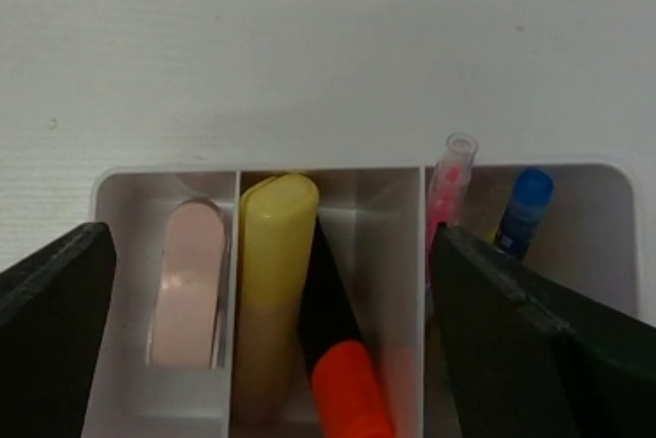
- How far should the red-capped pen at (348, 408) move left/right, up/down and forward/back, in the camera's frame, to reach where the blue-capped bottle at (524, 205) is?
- right by 4.4 centimetres, up by 6.2 centimetres and back by 2.1 centimetres
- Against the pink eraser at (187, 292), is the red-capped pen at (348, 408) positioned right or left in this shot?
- right
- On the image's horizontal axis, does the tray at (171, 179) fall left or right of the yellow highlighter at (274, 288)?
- left
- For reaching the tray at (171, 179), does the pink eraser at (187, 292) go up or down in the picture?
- up
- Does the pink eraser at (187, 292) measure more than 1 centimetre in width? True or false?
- true
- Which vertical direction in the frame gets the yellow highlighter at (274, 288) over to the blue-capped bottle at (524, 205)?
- up
